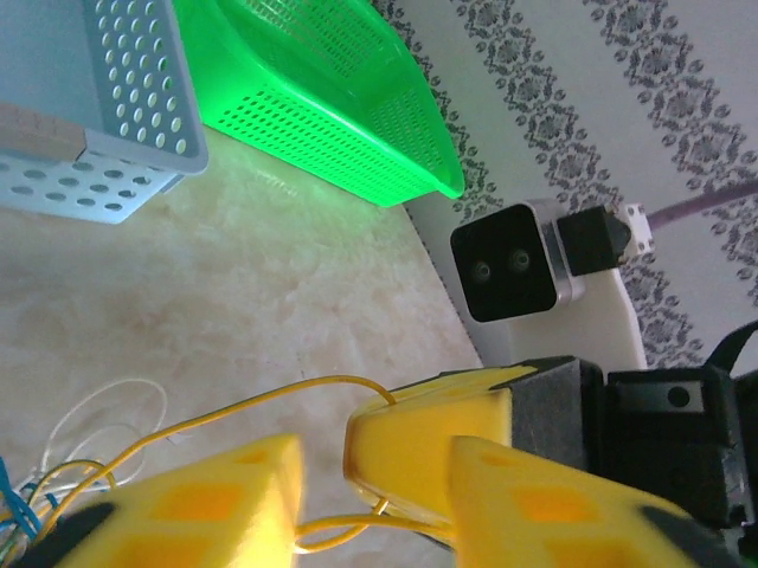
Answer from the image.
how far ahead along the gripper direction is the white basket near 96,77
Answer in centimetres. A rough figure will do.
27 centimetres.

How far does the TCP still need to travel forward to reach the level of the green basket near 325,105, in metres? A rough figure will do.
0.31 metres.

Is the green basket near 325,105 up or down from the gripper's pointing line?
It's up in the gripper's frame.

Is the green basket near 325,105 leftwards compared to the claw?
yes

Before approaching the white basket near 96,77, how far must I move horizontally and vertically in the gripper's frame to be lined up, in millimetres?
Shift 189 millimetres to the left and 63 millimetres up.

